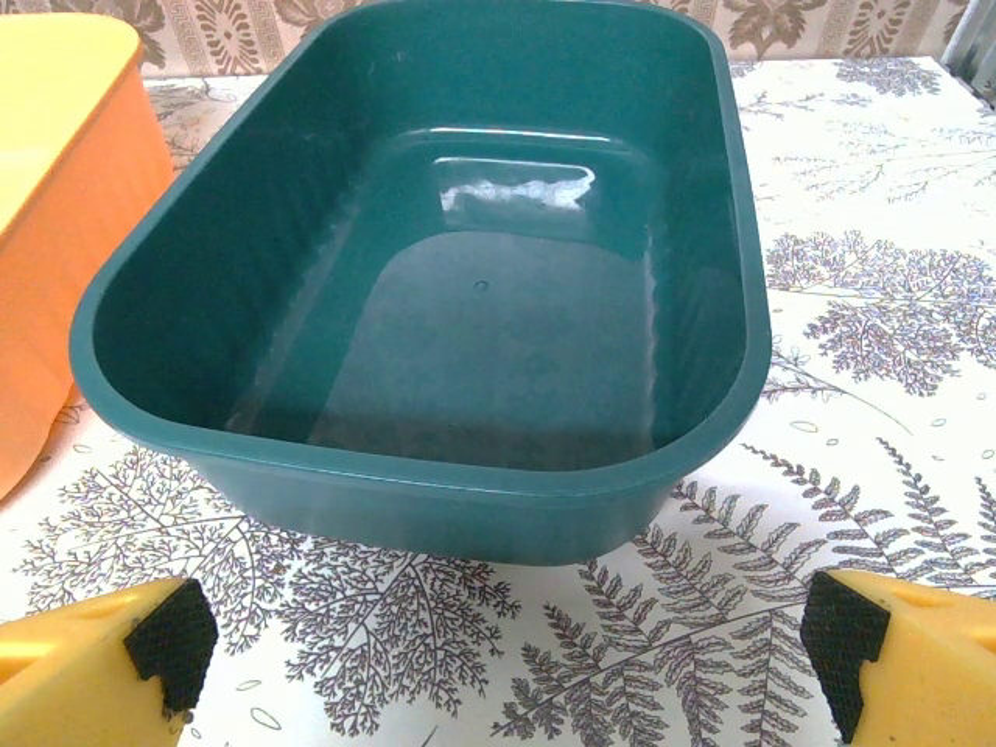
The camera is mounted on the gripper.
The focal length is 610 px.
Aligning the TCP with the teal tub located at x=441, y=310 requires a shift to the left.
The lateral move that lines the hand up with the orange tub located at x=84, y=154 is 143 mm left.
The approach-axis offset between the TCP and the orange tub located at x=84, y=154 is 150 mm.
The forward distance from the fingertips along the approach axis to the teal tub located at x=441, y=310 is 149 mm.
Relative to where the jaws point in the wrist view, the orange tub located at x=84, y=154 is 52 mm up.
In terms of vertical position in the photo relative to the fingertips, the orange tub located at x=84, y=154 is further up.
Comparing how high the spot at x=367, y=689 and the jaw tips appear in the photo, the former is lower.
